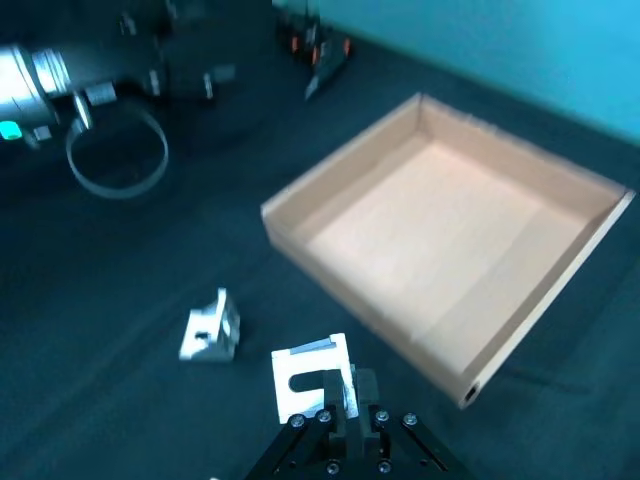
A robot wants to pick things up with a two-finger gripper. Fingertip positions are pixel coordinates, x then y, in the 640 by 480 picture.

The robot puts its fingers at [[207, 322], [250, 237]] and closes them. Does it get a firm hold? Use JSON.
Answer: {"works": false, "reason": "slips"}

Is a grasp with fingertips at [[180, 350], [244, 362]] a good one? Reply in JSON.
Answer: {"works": false, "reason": "slips"}

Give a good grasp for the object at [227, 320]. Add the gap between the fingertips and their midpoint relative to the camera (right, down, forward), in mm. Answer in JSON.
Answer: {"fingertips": [[203, 382], [236, 291]], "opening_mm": 70, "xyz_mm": [-70, 67, 283]}

